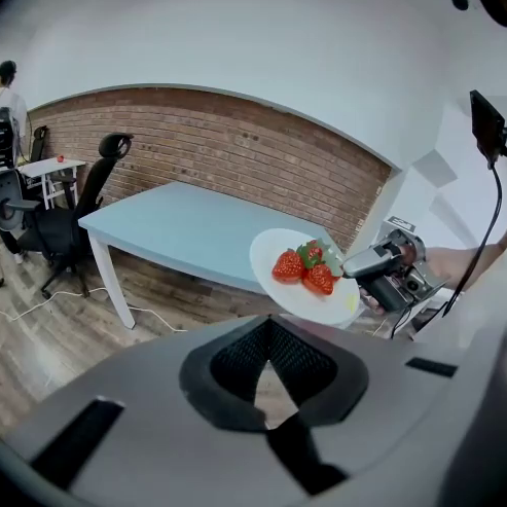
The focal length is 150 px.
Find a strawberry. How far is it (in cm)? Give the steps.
Position in the image: (287, 269)
Edges: (282, 281), (297, 253)
Apparent size = sqrt((297 - 282)^2 + (281 - 253)^2) = 32 px
Physical size ≈ 3.4 cm
Depth = focal length * physical size / apparent size = 150 * 3.4 / 32 = 15.9 cm
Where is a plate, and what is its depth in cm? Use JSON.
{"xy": [331, 310], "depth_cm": 15.1}
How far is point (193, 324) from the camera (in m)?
0.948
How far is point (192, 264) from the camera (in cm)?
43.4
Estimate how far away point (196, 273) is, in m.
0.453
